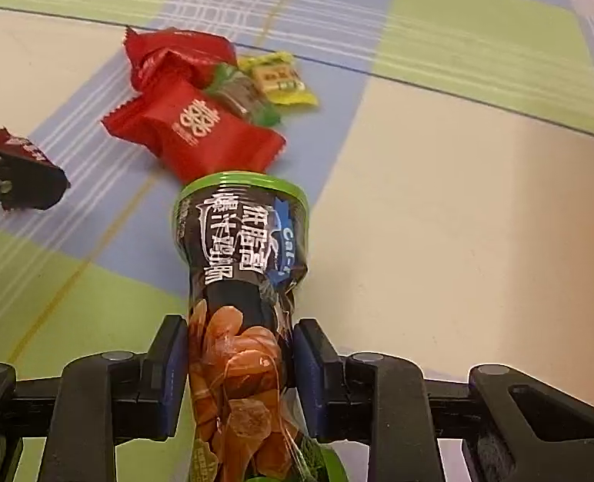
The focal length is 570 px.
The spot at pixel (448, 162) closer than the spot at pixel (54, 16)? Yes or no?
yes

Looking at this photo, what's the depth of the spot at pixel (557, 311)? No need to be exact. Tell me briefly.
Somewhere near 22 cm.

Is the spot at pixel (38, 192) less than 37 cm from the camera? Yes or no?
yes

